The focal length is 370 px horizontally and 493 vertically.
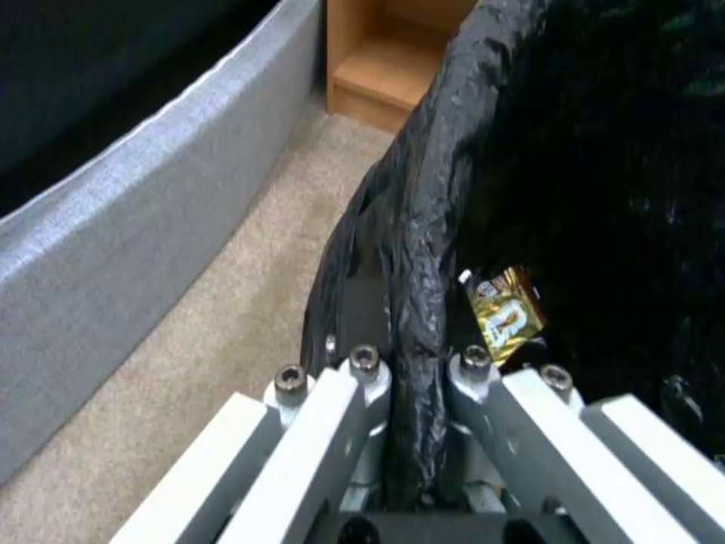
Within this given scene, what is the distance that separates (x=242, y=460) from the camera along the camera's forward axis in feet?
0.240

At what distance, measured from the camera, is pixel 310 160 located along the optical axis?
0.695 m

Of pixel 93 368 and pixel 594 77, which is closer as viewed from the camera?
pixel 594 77

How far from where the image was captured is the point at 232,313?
509 millimetres

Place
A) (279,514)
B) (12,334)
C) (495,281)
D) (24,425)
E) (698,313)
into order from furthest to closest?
(24,425) → (12,334) → (495,281) → (698,313) → (279,514)

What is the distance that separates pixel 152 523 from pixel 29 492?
46.6cm

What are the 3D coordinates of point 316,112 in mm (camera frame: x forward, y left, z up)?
(781, 96, 253)

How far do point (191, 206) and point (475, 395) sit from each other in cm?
45.5

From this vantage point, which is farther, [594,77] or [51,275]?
[51,275]

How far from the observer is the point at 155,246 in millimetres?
433

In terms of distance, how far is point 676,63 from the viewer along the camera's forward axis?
0.553 feet

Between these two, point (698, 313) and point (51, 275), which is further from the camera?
point (51, 275)

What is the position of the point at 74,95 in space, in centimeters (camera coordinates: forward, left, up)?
(34.0, 26.9, 12.3)

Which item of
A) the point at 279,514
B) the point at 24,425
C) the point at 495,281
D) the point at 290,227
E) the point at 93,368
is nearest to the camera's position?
the point at 279,514

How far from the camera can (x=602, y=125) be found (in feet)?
0.655

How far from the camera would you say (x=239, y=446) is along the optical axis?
0.073 m

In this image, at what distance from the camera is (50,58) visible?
316mm

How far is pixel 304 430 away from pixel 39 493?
1.535 feet

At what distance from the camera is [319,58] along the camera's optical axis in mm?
752

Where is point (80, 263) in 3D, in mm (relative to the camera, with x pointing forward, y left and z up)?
(357, 276, 6)

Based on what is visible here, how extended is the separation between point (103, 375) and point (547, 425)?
0.503 meters

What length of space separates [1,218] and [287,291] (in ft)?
1.003

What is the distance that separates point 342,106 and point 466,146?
0.707 meters
